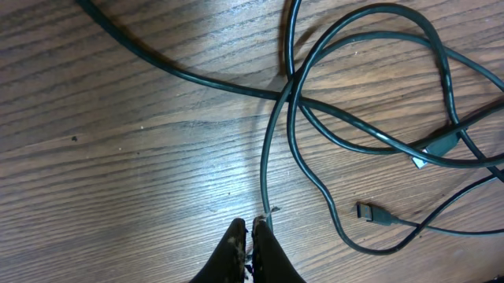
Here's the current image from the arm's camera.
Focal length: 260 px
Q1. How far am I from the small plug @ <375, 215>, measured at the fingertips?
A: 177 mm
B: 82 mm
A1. A

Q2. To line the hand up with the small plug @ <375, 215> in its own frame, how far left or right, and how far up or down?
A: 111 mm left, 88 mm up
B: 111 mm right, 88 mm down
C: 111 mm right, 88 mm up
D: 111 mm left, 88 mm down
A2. B

